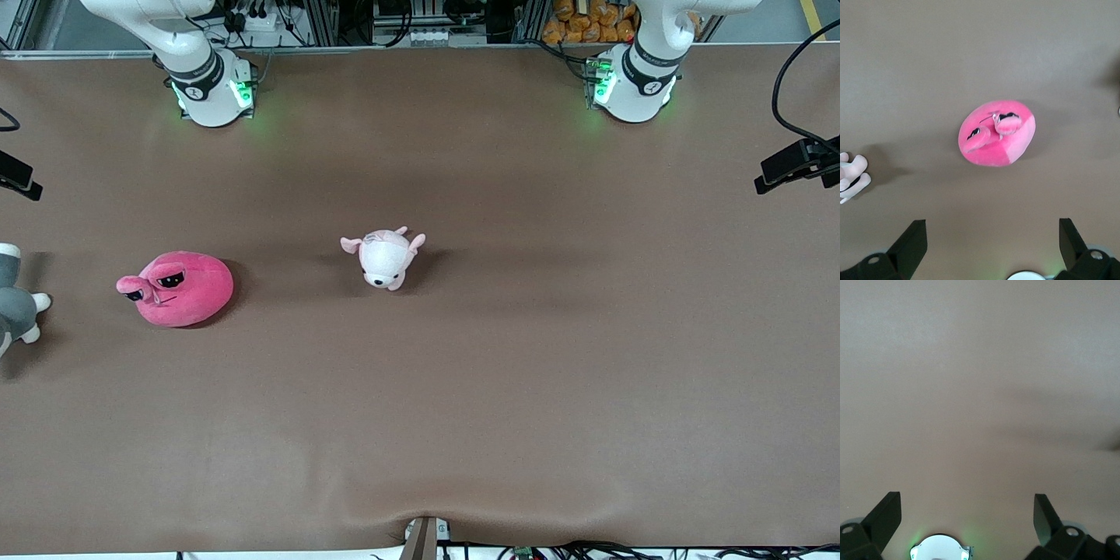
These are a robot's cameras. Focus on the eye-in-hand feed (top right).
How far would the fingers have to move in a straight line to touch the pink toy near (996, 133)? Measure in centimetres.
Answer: about 30.0 centimetres
